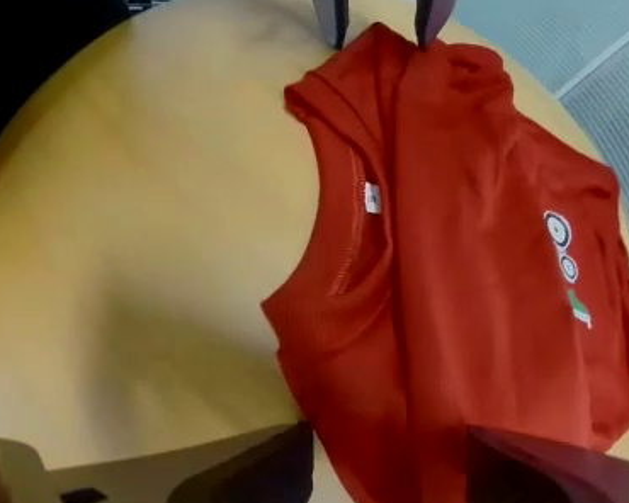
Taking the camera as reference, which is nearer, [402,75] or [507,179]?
[507,179]

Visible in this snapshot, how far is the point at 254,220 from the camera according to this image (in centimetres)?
13.6

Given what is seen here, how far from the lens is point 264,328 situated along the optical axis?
0.12m

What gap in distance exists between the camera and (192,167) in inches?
5.66

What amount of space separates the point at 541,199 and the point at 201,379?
303mm

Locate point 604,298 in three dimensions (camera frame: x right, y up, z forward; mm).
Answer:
(299, -35, 157)

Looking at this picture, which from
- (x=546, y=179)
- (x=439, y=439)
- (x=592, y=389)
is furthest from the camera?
(x=546, y=179)

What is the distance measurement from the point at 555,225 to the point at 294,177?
0.24 metres

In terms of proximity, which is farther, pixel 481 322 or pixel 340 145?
pixel 340 145

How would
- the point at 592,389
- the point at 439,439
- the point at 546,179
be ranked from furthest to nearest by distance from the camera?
1. the point at 546,179
2. the point at 592,389
3. the point at 439,439

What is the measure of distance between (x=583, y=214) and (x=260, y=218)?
34.3 centimetres

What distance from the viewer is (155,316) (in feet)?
0.36

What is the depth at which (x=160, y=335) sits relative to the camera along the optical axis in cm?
10.8

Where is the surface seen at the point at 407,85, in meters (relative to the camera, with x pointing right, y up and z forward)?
(0.065, 0.134, 0.182)

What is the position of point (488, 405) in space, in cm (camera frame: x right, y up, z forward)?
(8.2, -7.4, 8.9)

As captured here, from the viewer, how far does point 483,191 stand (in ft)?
0.49

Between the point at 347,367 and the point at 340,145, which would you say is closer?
the point at 347,367

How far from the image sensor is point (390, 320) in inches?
4.80

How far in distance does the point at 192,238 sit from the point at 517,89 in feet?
1.61

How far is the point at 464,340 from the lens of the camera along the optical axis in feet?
0.35

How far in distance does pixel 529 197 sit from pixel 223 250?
0.21 metres

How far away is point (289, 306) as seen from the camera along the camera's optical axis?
0.12 meters

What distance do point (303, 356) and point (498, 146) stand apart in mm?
201
